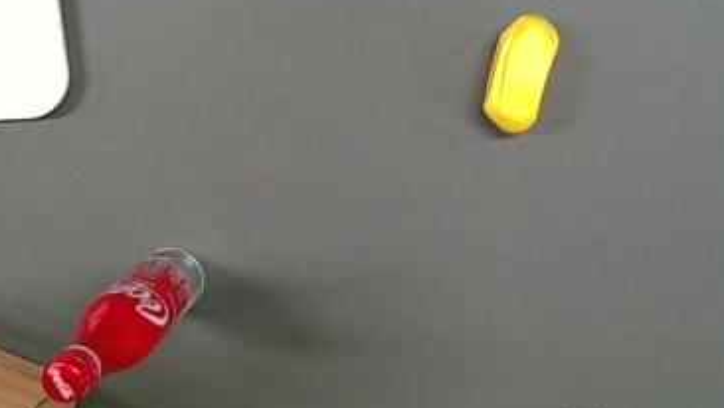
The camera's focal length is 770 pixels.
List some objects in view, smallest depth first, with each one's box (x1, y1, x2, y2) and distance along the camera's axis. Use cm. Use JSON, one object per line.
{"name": "red soda bottle", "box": [42, 248, 204, 402], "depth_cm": 49.9}
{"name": "yellow plastic object", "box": [483, 16, 560, 135], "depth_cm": 52.4}

